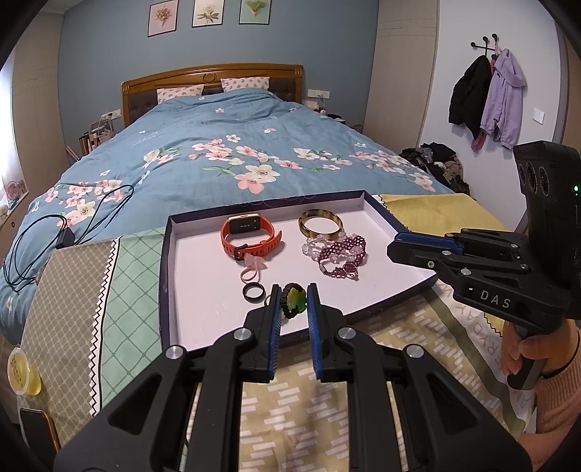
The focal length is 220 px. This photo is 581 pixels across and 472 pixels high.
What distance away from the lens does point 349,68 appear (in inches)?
75.63

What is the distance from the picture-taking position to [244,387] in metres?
0.144

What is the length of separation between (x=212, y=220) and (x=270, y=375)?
0.805 ft

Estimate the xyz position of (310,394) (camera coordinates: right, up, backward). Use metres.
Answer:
(0.014, -0.128, -0.144)

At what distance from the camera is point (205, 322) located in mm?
185

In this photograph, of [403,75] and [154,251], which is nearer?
[154,251]

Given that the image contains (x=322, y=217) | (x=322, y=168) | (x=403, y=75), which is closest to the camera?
(x=322, y=217)

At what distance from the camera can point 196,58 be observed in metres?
1.466

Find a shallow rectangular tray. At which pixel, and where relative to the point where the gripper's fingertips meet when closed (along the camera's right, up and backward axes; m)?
(170, 275), offset (-0.130, -0.010, -0.079)

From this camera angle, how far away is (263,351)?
72mm

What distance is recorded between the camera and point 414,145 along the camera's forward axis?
5.764ft

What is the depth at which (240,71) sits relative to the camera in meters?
1.627

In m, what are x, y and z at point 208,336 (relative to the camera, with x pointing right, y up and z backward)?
(-0.075, -0.091, -0.175)

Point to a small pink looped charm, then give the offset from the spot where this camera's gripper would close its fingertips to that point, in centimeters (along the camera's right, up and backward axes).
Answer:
[252,269], offset (-4.4, -0.4, -10.9)

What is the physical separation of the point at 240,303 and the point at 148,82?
2.283 metres

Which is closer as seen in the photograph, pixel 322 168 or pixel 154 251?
pixel 154 251

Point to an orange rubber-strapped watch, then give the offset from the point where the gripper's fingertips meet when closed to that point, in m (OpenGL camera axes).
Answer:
(251,236), offset (-0.053, 0.032, -0.152)

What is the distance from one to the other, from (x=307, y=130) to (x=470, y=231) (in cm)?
111.1

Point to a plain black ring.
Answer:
(252, 291)

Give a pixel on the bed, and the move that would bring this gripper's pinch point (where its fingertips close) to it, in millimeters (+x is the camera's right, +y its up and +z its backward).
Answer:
(225, 145), offset (-241, 353, -601)

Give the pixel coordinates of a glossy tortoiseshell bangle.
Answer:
[320,222]

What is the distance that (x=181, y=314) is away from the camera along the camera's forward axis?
0.614ft

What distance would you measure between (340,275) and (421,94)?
212.4cm
